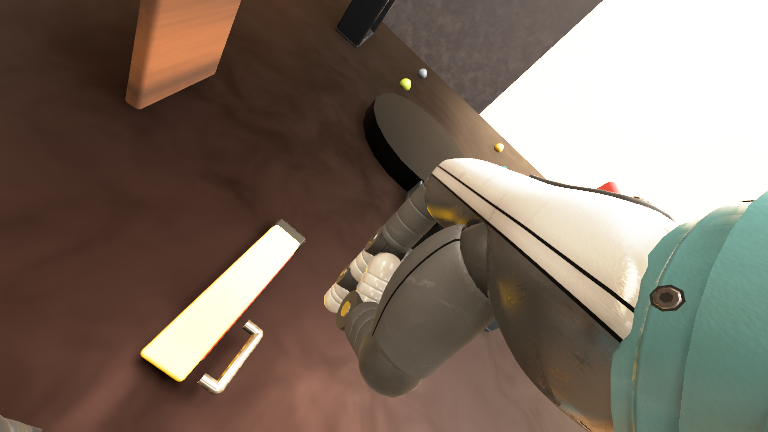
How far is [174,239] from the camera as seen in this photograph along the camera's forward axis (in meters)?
0.213

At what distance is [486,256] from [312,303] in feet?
0.655

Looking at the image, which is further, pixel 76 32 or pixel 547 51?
pixel 547 51

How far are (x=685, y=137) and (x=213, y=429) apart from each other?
257.8 cm

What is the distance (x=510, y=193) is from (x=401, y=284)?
0.039 m

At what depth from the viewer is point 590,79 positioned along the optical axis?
1.776 metres

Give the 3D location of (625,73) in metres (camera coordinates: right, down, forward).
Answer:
(1.311, -0.773, 1.726)

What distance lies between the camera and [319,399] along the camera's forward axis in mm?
215

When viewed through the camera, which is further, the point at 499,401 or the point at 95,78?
the point at 499,401

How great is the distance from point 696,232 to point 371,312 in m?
0.095

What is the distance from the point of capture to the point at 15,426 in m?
0.099

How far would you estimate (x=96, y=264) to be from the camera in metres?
0.180

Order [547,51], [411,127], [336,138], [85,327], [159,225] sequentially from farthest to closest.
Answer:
[547,51]
[411,127]
[336,138]
[159,225]
[85,327]

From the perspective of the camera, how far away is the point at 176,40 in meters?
0.231

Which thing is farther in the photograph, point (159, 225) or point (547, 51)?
point (547, 51)

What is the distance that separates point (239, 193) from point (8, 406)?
0.168 m

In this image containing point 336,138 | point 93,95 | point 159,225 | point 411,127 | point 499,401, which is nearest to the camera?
point 159,225

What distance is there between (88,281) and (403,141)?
352 mm

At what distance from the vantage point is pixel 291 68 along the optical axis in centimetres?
41.8

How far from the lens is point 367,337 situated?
105mm

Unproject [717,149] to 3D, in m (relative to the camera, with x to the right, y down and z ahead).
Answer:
(1.961, -0.391, 1.869)

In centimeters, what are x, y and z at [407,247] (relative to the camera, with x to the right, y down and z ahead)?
(1.1, 1.5, 14.9)

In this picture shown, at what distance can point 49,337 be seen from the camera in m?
0.154
